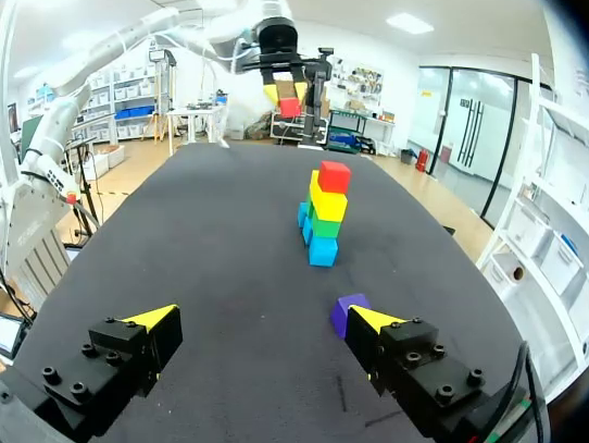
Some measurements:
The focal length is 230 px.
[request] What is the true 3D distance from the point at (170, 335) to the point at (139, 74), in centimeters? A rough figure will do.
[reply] Roughly 515 cm
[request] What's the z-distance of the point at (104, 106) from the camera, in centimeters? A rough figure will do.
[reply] Roughly 322 cm
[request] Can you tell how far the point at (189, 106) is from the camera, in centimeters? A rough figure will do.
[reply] Roughly 222 cm
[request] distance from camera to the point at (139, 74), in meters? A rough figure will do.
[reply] Roughly 3.07 m
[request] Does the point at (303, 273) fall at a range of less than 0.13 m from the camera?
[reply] No
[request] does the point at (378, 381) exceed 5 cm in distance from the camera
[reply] Yes
